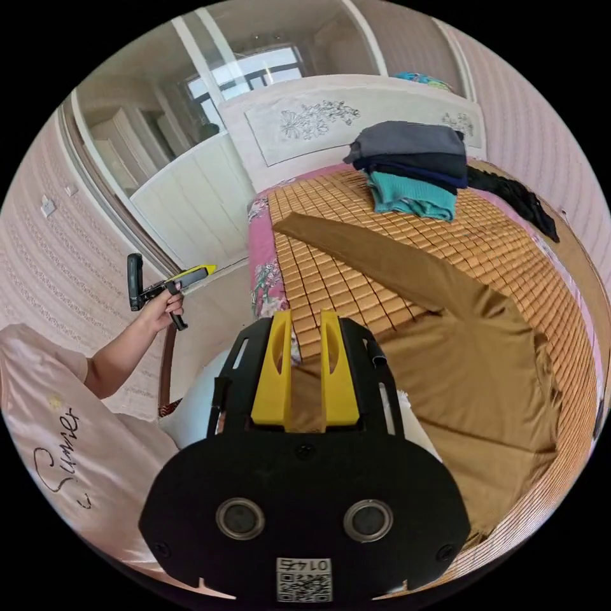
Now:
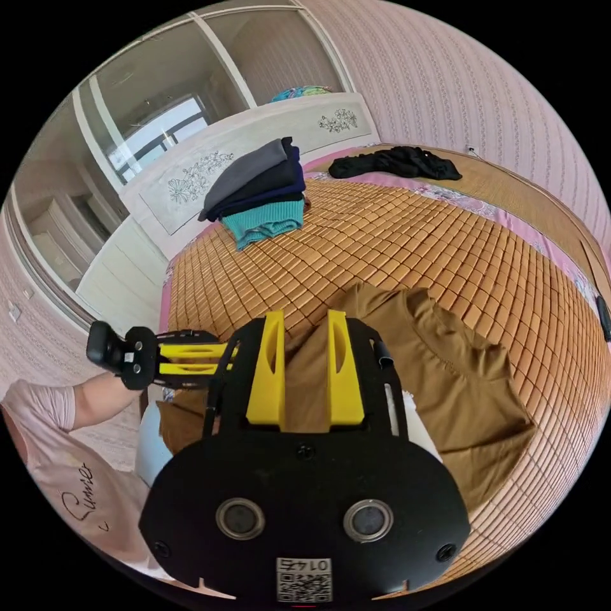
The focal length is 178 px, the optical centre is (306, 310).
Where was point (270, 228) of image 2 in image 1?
[427, 207]
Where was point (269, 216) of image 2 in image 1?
[429, 196]
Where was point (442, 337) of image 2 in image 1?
[545, 374]
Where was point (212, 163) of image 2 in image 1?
[335, 110]
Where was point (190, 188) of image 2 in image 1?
[305, 126]
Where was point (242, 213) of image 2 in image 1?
[399, 178]
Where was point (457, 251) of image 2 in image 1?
[556, 313]
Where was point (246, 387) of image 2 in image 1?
on the gripper
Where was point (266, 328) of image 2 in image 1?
moved
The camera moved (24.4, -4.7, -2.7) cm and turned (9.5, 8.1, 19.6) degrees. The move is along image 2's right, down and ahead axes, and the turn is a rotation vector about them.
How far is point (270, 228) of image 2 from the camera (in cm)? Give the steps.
In image 1: (427, 207)
Lens distortion: too large to triangulate
Depth by eye ≈ 43.3 cm
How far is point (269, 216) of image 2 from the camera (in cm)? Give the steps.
In image 1: (429, 196)
Lens distortion: too large to triangulate
Depth by eye ≈ 42.5 cm
